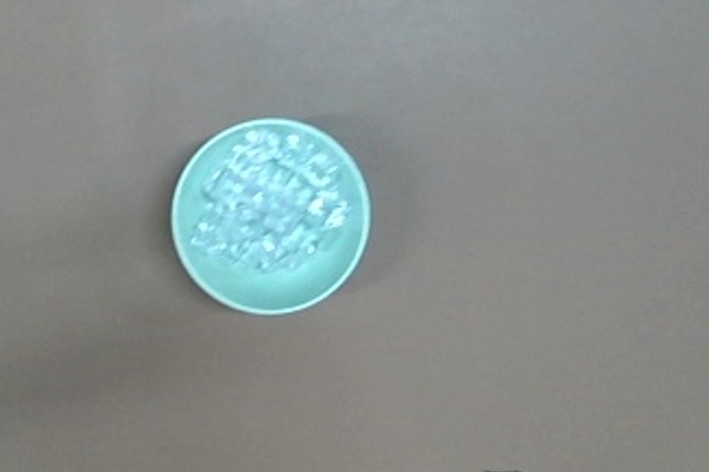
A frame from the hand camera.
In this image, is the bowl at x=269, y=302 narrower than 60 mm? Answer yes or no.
no
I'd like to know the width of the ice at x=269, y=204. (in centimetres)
9.7 cm
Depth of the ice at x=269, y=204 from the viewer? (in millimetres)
596 mm
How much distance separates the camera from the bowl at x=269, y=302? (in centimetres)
58.6 cm
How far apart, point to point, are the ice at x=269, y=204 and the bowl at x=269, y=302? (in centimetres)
6.9 cm
